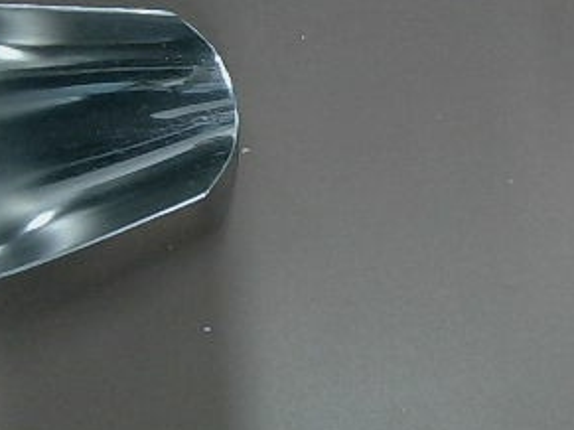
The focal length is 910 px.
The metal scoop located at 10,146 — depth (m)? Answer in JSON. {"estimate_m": 0.343}
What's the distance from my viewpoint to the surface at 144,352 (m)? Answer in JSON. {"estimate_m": 0.371}
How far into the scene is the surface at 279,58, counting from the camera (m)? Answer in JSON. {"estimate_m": 0.352}
